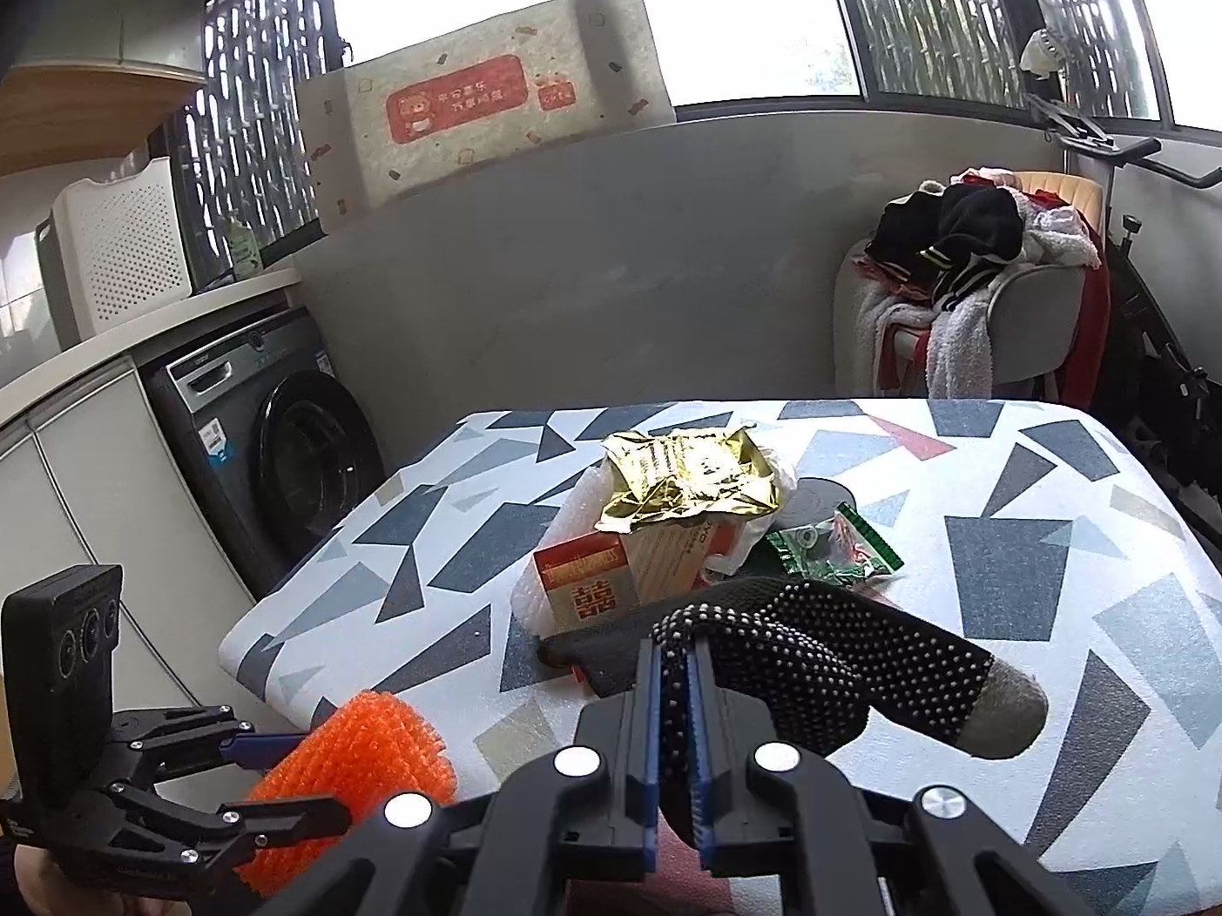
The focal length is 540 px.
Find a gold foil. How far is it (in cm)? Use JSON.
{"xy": [679, 475], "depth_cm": 34.3}
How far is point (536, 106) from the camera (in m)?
1.04
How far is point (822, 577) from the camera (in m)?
0.34
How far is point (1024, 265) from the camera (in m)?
0.75
